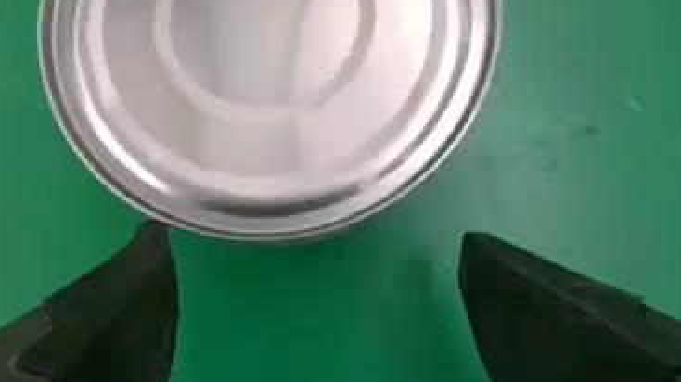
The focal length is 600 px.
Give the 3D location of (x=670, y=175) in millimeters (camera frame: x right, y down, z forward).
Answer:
(68, -4, 134)

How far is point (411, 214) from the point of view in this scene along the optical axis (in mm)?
133

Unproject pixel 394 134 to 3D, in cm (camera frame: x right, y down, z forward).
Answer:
(0.8, -0.9, 9.9)

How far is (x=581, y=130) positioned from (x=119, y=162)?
0.316 ft

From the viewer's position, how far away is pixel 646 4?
0.139 meters

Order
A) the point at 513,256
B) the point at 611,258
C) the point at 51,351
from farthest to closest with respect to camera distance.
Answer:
the point at 611,258, the point at 513,256, the point at 51,351

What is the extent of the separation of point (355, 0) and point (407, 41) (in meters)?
0.012

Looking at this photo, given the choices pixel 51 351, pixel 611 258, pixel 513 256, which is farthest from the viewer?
pixel 611 258

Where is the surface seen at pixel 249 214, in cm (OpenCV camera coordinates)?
(-1.5, 0.4, 10.0)

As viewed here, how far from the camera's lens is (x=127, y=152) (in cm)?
10.1

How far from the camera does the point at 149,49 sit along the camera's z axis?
0.333ft

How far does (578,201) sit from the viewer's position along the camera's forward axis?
0.134 meters

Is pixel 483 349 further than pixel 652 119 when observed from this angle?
No

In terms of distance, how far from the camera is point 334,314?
130mm

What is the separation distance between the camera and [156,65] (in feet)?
0.332

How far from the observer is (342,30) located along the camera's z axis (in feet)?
0.337

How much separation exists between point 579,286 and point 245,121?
55 mm

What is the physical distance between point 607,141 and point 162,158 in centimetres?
9.4

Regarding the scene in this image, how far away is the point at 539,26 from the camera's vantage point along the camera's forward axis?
139 mm

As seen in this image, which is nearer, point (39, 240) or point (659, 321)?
point (659, 321)

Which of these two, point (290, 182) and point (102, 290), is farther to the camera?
point (290, 182)

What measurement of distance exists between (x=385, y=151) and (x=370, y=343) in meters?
0.049
